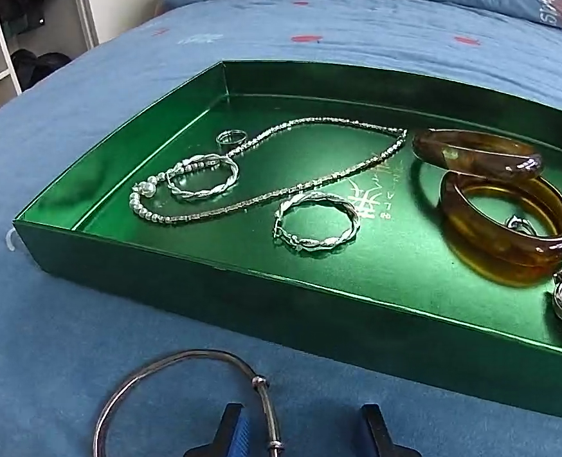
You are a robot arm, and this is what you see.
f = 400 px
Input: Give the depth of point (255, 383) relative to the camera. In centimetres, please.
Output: approximately 12.3 cm
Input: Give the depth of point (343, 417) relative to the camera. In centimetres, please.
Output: approximately 11.4 cm
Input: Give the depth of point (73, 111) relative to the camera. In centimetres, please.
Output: approximately 40.4 cm
